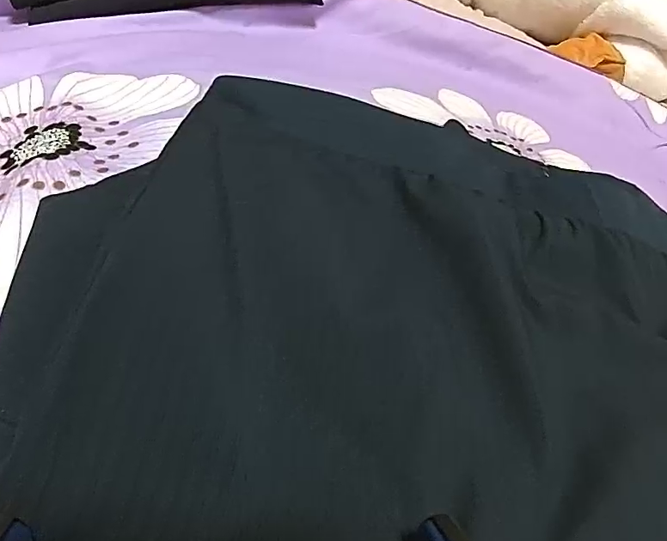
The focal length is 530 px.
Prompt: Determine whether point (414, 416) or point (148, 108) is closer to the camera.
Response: point (414, 416)

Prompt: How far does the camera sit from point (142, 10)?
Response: 45.3 cm

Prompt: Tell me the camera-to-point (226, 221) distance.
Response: 18.9 cm

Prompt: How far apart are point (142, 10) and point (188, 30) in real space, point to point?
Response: 5.9 cm

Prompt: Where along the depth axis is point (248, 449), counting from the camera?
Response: 12.4 cm

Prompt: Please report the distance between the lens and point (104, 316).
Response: 14.3 cm

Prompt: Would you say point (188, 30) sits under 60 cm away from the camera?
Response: yep

